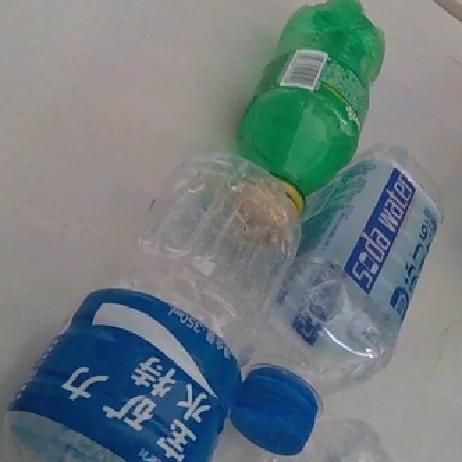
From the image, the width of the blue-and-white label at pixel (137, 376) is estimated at 0.06 m.
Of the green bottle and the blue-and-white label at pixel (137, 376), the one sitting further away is the green bottle.
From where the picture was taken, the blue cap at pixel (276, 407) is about 0.20 m away.
